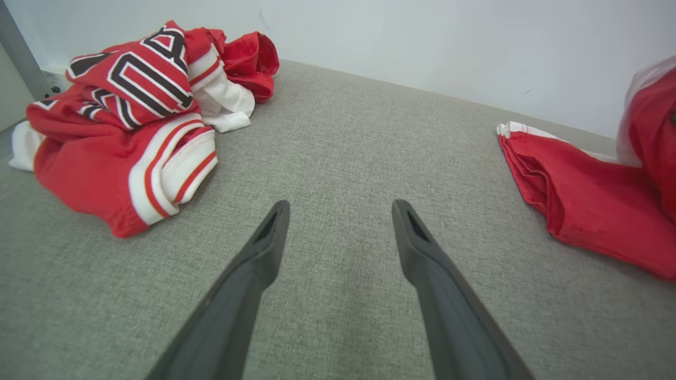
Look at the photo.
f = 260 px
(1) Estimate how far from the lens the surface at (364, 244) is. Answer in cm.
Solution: The camera is 16.2 cm from the surface at (364, 244).
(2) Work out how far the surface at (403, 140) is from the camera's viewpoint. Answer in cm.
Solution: Maybe 24.4 cm.
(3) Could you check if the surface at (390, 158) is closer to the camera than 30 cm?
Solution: Yes
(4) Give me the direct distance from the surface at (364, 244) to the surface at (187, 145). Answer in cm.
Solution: ~13.2 cm
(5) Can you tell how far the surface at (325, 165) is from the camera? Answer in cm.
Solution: About 20.5 cm.
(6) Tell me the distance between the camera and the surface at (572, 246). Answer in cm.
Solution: 17.9 cm or so.
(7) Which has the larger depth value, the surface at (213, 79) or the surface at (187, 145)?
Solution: That's the surface at (213, 79).
